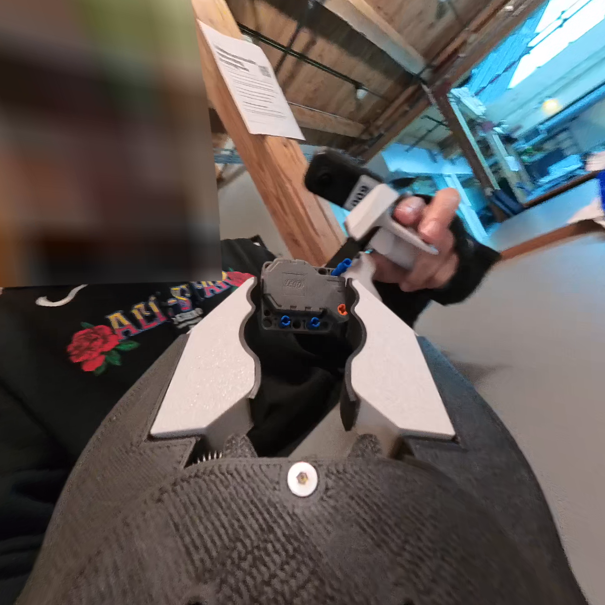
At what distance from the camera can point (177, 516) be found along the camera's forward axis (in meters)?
0.045

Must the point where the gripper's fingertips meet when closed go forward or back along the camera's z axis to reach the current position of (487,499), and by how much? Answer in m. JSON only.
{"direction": "back", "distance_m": 0.102}

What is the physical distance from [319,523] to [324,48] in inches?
168.55

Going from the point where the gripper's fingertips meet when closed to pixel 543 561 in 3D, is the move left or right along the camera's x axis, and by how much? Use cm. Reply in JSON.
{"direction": "right", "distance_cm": 4.1}

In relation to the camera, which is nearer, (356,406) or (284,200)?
(356,406)

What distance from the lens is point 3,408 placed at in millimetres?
225

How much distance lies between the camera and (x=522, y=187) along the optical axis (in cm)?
442.1

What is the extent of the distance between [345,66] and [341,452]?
4618 millimetres

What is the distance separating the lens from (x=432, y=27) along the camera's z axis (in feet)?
11.604

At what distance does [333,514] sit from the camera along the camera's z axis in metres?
0.045

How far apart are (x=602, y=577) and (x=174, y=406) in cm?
15.9

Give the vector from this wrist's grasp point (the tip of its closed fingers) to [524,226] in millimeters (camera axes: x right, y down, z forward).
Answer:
(742, -240, 694)

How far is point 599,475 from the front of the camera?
4.70 inches

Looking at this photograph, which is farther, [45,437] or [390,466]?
[45,437]

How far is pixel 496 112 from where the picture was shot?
4.881m

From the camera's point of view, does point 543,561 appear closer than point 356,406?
Yes

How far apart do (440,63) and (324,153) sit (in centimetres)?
575.8

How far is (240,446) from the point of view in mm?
58

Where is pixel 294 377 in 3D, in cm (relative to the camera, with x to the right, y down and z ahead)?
(-1.2, 10.6, 35.9)

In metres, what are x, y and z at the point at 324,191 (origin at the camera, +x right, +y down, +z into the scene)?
(0.024, -0.118, 0.269)

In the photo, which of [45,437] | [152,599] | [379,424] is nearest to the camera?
[152,599]

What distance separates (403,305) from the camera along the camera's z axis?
27.1 centimetres

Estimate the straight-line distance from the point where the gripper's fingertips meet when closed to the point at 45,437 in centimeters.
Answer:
28.1

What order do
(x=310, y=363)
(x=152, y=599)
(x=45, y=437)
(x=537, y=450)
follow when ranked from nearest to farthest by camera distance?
(x=152, y=599) < (x=537, y=450) < (x=45, y=437) < (x=310, y=363)

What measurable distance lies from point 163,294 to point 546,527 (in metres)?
0.366

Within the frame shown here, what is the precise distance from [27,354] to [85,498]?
0.303 metres

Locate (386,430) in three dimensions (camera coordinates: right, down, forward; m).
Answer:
(0.021, 0.033, 0.064)
